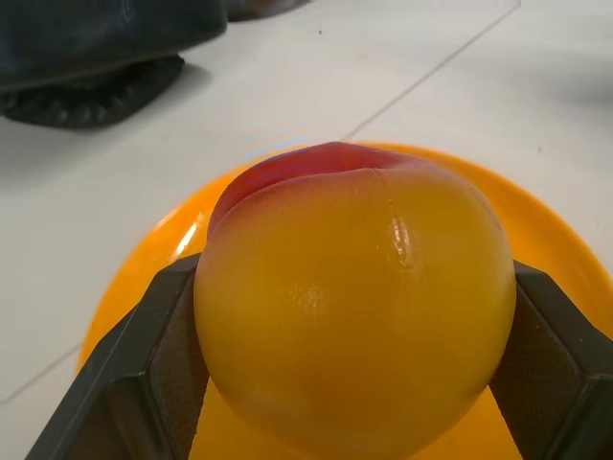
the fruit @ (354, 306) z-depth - 6.2 cm
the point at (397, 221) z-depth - 6.4 cm
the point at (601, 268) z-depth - 14.2 cm
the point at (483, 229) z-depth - 7.0 cm
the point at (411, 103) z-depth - 27.1 cm
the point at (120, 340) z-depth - 6.3 cm
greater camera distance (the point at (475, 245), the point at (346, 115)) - the point at (346, 115)
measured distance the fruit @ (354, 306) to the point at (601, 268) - 13.2 cm
